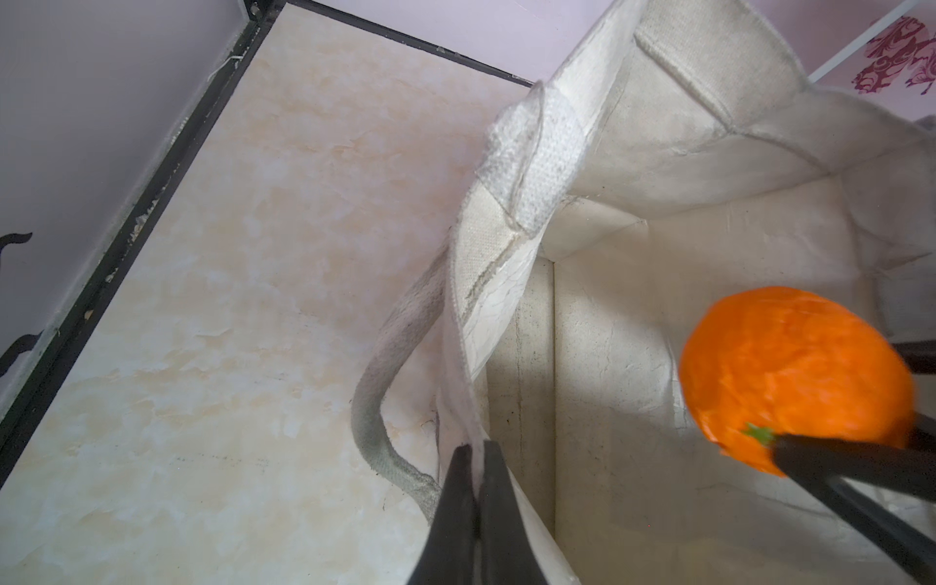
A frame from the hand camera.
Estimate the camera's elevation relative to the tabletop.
34 cm.
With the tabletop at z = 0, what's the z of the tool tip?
23 cm.
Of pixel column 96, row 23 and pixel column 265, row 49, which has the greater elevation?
Pixel column 96, row 23.
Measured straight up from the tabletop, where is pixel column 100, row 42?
6 cm.
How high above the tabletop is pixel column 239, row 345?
0 cm.
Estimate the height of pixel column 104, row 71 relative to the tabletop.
5 cm.
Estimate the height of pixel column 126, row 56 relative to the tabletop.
4 cm.
